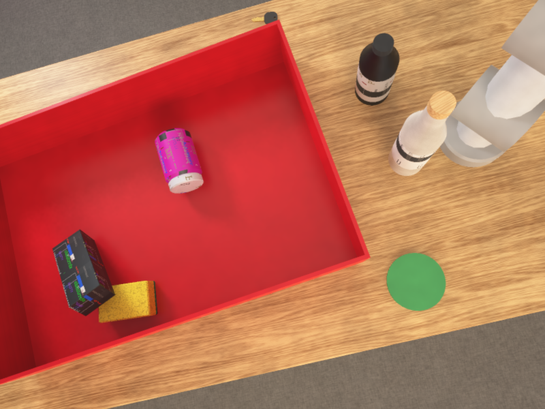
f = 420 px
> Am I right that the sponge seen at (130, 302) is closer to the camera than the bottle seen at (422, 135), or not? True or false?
false
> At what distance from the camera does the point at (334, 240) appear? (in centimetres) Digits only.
71.2
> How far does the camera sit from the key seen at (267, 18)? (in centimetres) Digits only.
80.6
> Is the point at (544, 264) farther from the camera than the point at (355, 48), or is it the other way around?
point at (355, 48)
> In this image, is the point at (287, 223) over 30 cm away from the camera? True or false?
true
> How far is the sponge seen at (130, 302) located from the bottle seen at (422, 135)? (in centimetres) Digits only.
52.4
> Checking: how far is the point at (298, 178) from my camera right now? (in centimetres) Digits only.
74.0
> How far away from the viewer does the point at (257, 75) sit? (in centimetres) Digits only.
78.7
